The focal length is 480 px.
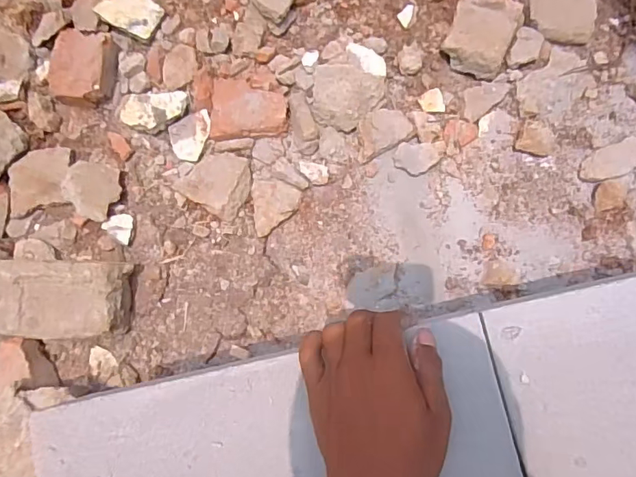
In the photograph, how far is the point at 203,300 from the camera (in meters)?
0.606

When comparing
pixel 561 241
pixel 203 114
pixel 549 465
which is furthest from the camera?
pixel 203 114

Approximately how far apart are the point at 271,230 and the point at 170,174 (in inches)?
6.31

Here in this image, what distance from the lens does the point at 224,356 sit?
0.589m

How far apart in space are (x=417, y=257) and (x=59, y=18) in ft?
1.949

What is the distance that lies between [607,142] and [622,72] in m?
0.099

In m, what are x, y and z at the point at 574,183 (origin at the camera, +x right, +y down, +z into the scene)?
(0.316, -0.068, 0.593)

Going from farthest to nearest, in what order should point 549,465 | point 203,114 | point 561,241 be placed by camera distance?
point 203,114 > point 561,241 > point 549,465

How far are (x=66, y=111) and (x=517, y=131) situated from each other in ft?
2.018

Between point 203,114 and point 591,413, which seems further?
point 203,114

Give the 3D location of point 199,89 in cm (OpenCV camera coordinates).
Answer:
(-16.3, -20.4, 64.7)

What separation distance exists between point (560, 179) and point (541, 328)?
1.017 ft

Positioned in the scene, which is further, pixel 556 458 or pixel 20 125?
pixel 20 125

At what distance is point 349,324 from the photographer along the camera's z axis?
1.152 feet

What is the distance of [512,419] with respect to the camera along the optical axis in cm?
34.2

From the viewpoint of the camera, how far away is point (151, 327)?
1.993 feet

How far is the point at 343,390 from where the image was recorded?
0.315m

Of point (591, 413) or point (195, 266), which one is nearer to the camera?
point (591, 413)

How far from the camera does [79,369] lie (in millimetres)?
613

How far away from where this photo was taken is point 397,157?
60.1 cm

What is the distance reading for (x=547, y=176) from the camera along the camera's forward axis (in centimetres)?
59.6

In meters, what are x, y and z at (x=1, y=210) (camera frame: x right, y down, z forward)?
(-0.433, -0.039, 0.641)

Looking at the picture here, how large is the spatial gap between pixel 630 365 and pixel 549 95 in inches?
15.73
